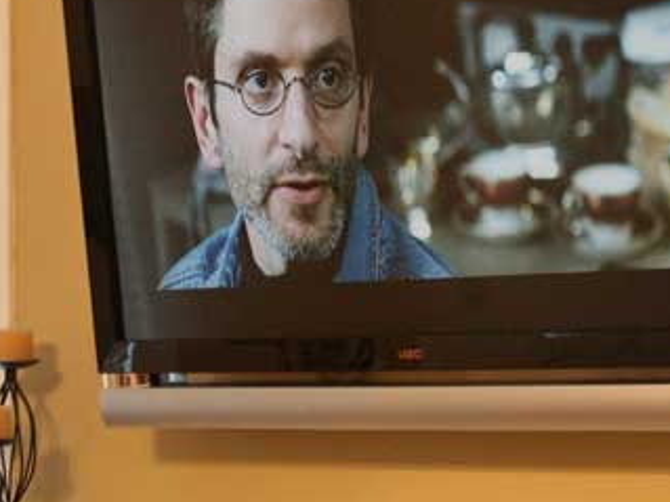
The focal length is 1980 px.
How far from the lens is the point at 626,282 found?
2.89 metres

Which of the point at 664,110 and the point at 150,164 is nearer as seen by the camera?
the point at 664,110

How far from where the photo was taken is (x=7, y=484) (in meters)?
3.66

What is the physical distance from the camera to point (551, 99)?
116 inches

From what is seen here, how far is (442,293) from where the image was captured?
10.1 ft

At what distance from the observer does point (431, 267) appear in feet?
10.2

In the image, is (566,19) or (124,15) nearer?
(566,19)

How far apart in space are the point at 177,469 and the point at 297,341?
46 cm

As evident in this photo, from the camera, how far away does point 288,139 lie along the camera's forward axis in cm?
323

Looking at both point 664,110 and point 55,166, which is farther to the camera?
point 55,166

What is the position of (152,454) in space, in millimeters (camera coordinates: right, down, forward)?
(-329, 368, 3617)

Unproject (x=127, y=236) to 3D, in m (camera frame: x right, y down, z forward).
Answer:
(-0.36, -0.03, 3.47)

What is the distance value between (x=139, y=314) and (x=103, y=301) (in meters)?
0.07

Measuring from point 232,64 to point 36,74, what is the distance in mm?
644

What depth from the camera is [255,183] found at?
3.28m

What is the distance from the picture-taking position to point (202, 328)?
11.1ft

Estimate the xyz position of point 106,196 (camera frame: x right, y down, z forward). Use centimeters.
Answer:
(-40, -10, 349)

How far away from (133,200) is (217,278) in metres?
0.23

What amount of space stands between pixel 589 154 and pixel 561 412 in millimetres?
394

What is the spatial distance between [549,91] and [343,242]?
0.45 metres

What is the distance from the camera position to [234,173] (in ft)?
10.9
